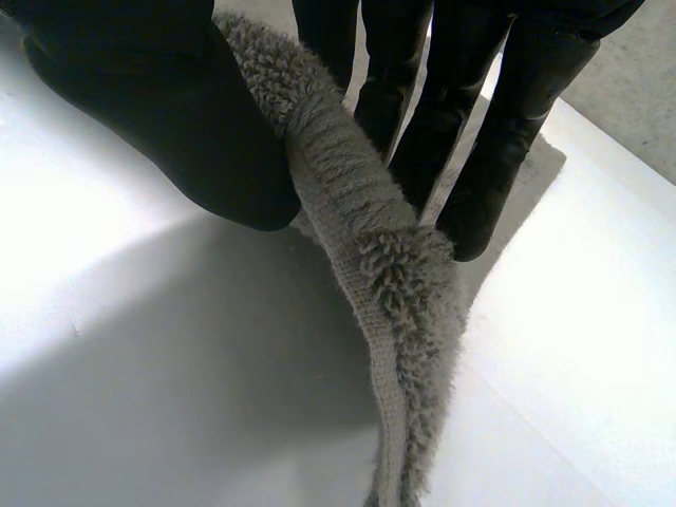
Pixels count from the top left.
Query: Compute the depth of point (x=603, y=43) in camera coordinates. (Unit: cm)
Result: In this image, the depth of point (x=603, y=43) is roughly 52.8 cm.
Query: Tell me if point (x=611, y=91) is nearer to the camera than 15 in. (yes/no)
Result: no
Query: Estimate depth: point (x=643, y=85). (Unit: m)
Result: The camera sees point (x=643, y=85) at a depth of 0.522 m.
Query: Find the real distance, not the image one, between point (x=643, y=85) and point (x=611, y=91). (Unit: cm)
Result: In the real scene, point (x=643, y=85) and point (x=611, y=91) are separated by 3.4 cm, point to point.
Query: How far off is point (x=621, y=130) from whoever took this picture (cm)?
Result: The distance between the lens and point (x=621, y=130) is 55.4 cm.
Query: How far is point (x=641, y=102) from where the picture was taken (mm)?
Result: The depth of point (x=641, y=102) is 531 mm.
